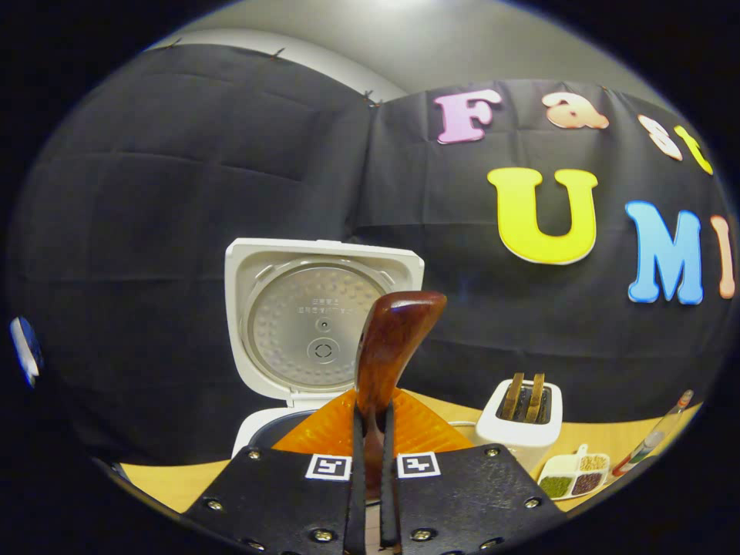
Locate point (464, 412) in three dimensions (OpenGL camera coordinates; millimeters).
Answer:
(218, -352, -464)

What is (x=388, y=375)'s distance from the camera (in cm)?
9.4

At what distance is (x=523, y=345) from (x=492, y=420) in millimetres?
415

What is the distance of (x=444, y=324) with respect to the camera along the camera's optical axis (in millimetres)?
740

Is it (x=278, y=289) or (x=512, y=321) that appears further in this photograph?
(x=512, y=321)

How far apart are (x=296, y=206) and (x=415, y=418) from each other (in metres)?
0.851

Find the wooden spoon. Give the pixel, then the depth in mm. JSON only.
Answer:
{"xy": [391, 351], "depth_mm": 89}

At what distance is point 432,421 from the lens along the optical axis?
0.313ft

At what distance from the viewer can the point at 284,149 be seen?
0.752 metres

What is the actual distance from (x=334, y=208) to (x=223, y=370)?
2.691 feet

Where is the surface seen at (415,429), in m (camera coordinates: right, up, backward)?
(0.020, -0.076, -0.089)

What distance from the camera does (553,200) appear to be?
525mm

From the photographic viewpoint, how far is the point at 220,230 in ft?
2.293

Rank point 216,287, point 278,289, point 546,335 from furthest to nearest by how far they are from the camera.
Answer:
point 216,287 > point 546,335 > point 278,289

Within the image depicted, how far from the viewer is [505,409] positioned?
272 millimetres

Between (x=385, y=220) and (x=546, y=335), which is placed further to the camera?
(x=385, y=220)

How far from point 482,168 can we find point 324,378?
0.779 metres

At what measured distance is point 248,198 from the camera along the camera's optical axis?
726mm
